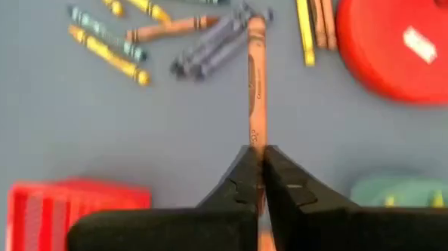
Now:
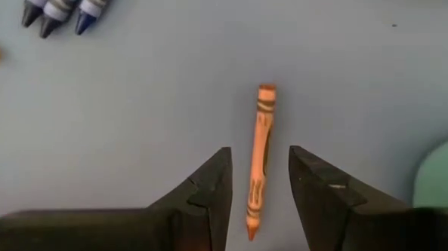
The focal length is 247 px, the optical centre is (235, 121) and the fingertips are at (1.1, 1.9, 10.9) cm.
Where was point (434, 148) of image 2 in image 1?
[363, 177]
